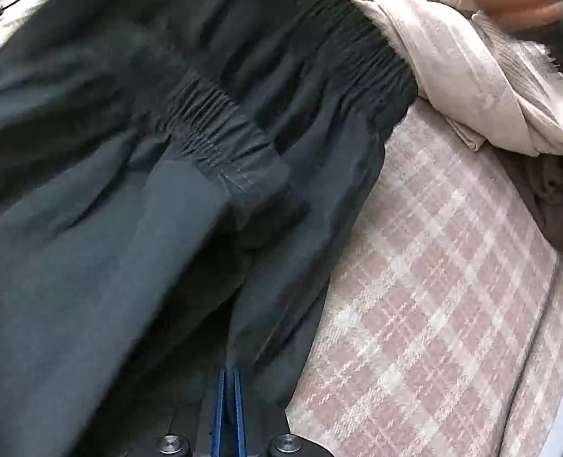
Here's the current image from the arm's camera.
| the spot at pixel (57, 244) depth estimate | 12 centimetres |
| straight-line distance the spot at pixel (255, 286) to the spot at pixel (367, 175) | 8 centimetres |
| depth at the spot at pixel (67, 163) | 14 centimetres |
| the spot at pixel (65, 144) camera distance | 14 centimetres |
| the spot at pixel (449, 397)/the spot at pixel (255, 286) closer to camera | The spot at pixel (255, 286) |
| the spot at pixel (7, 202) distance from viewpoint | 13 centimetres |
| the spot at pixel (367, 175) z-depth | 16 centimetres |
| d(the spot at pixel (449, 397), the spot at pixel (65, 144)) | 25 centimetres |
